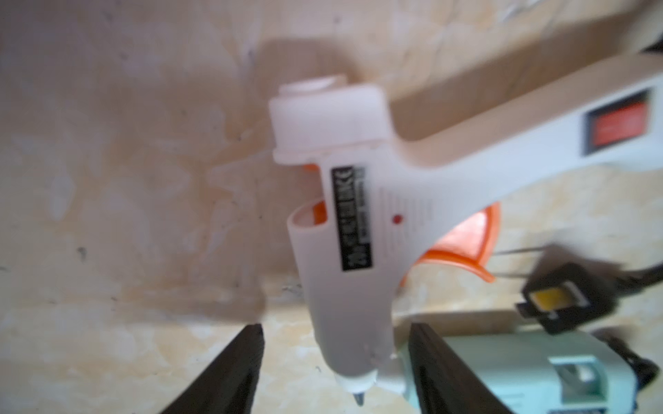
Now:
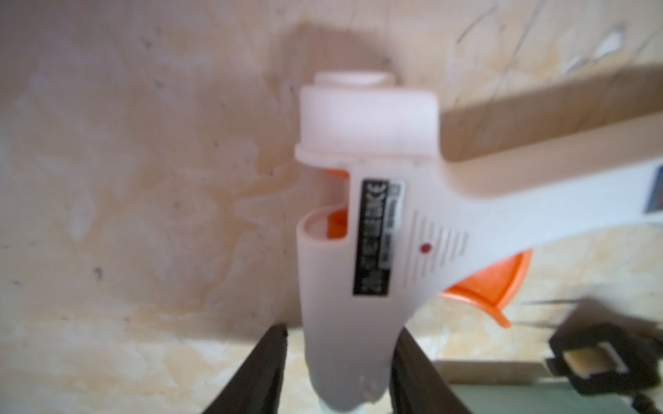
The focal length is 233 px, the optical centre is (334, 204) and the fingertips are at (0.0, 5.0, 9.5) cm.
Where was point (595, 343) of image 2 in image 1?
[559, 283]
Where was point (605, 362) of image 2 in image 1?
[568, 299]
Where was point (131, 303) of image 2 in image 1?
[116, 281]
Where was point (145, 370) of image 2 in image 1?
[137, 350]
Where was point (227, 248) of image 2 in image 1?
[204, 218]
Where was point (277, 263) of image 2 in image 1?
[254, 229]
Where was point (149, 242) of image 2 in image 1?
[129, 217]
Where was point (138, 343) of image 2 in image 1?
[127, 323]
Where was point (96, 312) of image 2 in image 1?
[83, 293]
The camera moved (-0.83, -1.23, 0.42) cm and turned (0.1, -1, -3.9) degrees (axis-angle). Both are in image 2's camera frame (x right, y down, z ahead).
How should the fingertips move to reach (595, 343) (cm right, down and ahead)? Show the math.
Same point in image 1: (559, 283)
Lens distortion: small, but non-square pixels can throw off triangulation
Depth ~ 8.5 cm
Right of the camera ~ 9.6 cm
Down from the camera ~ 4.8 cm
From the fingertips = (right, down, depth) - fingertips = (9.6, 4.8, 8.5) - (0.0, 5.0, 9.5) = (9.6, -0.2, -1.0) cm
Between the fingers? no
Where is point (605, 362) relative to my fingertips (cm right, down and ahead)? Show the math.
Same point in image 1: (568, 299)
Lens distortion: small
Without the rotation = (568, 299) rotated by (-0.1, 1, 3.9) degrees = (569, 317)
Parallax in y = 317 - 362 = -45 px
Pixels from centre = 317 - 204 = 113 px
Depth = (focal length * move down - pixels from centre * move ahead) / parallax = (233 * (-1.23) - 113 * 0.42) / (-45) = (-286.59 - 47.46) / (-45) = -334.05 / (-45) = 7.4 cm
Right of the camera ~ 8.7 cm
Down from the camera ~ 4.7 cm
From the fingertips = (right, down, depth) - fingertips = (8.7, 4.7, 7.4) - (0.0, 5.0, 9.5) = (8.7, -0.3, -2.1) cm
Between the fingers? no
